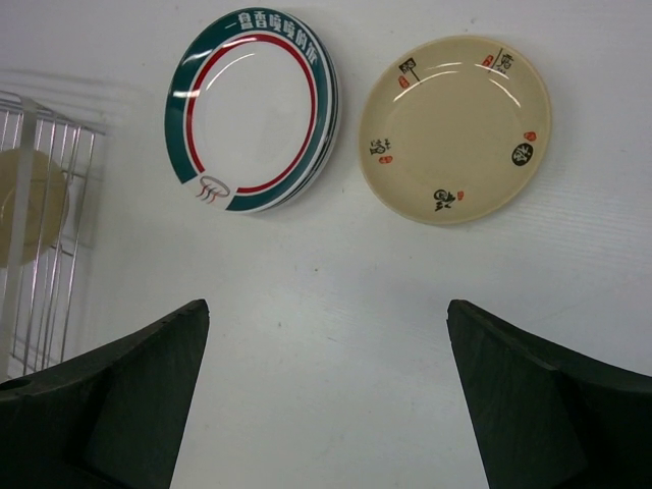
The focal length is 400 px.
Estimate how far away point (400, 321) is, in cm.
36.6
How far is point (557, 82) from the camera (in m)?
0.308
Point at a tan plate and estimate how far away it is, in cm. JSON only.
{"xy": [455, 122], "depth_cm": 33.8}
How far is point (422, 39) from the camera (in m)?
0.352
